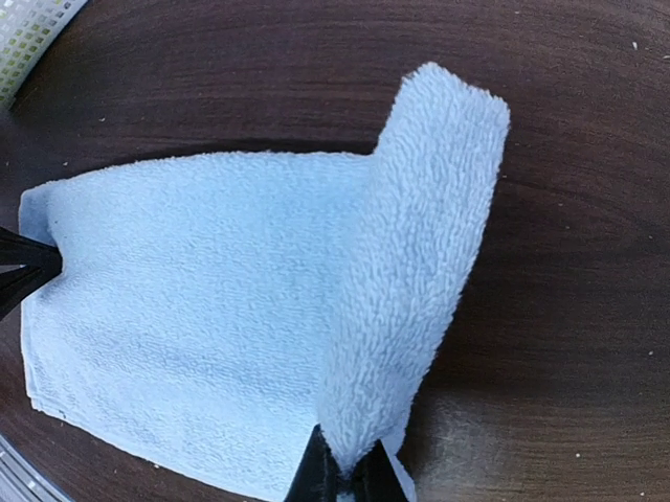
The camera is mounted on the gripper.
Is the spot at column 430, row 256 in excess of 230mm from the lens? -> No
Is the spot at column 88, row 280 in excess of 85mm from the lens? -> Yes
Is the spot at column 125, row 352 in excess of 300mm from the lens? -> No
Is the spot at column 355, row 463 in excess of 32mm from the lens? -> Yes
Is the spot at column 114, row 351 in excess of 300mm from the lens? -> No
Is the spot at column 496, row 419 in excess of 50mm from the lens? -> Yes
